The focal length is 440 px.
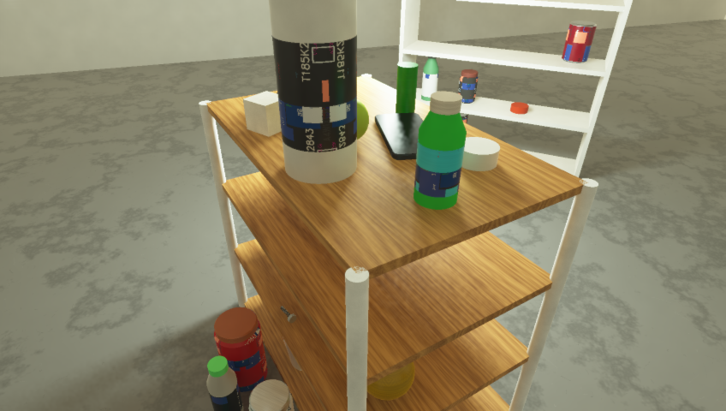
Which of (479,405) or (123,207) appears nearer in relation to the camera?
(479,405)

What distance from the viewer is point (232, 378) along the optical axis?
2.327ft

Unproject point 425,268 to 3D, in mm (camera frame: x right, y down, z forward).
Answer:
(87, 87, 614)

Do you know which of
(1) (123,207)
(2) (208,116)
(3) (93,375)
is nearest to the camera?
(2) (208,116)

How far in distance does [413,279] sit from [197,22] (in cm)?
252.9

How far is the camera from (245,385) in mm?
783

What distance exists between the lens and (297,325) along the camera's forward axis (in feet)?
2.361

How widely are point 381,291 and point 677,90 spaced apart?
8.017 feet

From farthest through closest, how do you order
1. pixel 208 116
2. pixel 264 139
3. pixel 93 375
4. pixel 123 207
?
pixel 123 207 > pixel 93 375 > pixel 208 116 > pixel 264 139

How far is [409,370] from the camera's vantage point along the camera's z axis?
0.585 m

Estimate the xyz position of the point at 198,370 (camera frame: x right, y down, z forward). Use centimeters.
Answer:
(-31.1, 31.1, 83.6)

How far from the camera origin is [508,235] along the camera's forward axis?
1205 mm

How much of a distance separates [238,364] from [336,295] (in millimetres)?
298

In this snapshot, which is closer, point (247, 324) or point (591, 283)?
point (247, 324)

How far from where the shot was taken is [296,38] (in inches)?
16.74

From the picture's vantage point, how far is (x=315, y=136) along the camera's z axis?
1.565 feet

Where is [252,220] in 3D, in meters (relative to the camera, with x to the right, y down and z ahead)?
(-0.177, 0.024, 0.709)

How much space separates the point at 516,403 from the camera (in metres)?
0.732

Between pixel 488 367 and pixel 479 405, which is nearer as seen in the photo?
pixel 488 367

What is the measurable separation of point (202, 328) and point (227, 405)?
244mm

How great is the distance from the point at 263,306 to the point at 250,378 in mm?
203

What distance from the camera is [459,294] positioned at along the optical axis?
0.572 meters

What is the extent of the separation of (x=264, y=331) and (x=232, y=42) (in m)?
2.276
